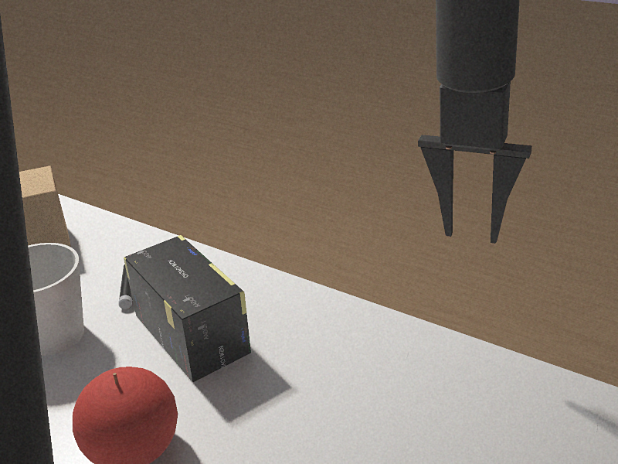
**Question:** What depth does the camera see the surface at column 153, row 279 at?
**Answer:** 64.3 cm

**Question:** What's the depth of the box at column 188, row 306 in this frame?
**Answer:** 60.7 cm

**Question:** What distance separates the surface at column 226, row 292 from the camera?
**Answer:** 62.2 cm

